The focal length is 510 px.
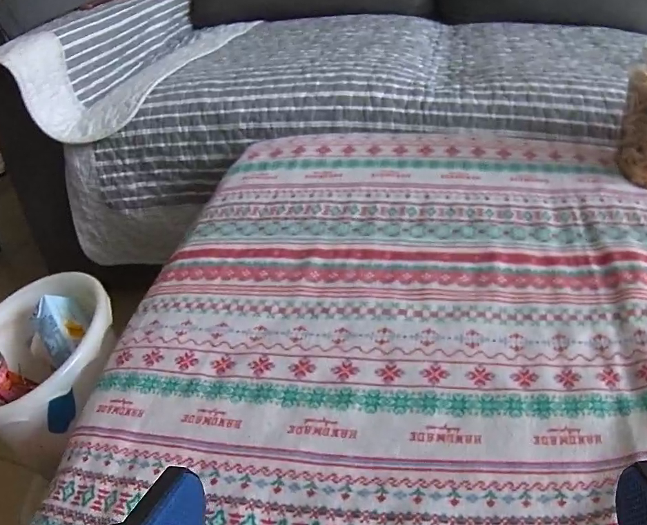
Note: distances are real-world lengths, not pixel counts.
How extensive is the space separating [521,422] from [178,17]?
1.101m

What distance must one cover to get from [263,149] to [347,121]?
11.2 centimetres

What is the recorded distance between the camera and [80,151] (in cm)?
74.3

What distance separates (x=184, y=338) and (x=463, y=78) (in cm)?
51.3

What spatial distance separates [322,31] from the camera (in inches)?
35.76

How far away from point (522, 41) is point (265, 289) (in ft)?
2.278

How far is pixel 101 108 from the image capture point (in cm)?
75.0

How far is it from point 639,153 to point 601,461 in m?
0.373

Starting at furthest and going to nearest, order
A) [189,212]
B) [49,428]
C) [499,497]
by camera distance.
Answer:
[189,212]
[49,428]
[499,497]

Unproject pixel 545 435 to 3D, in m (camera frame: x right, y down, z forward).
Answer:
(0.126, 0.099, 0.265)

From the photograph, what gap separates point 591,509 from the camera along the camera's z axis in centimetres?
21.8

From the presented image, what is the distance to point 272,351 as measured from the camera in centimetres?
35.4

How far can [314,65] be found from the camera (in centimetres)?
70.4

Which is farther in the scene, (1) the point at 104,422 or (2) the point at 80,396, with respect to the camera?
(2) the point at 80,396

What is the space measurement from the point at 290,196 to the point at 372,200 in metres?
0.086

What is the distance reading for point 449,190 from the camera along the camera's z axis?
1.640 feet

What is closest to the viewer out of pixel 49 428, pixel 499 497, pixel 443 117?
pixel 499 497

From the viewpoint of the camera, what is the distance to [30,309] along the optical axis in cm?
50.9

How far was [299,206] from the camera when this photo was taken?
505 mm

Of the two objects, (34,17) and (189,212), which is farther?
(34,17)

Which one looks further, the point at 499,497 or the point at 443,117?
the point at 443,117

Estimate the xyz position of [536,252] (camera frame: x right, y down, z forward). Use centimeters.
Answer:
(17.7, -1.1, 40.5)

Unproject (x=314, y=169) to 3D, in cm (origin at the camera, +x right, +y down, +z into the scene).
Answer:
(-1.2, -10.1, 56.1)
